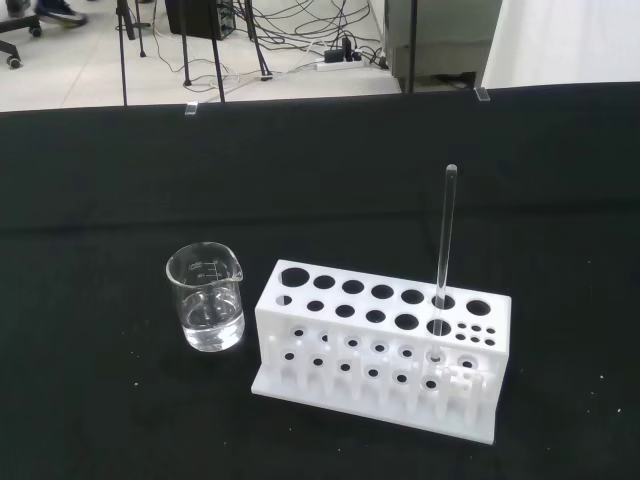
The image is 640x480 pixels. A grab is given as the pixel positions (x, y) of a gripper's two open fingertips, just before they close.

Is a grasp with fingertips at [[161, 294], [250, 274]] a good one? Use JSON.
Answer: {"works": true}

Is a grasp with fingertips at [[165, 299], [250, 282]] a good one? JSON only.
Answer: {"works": true}

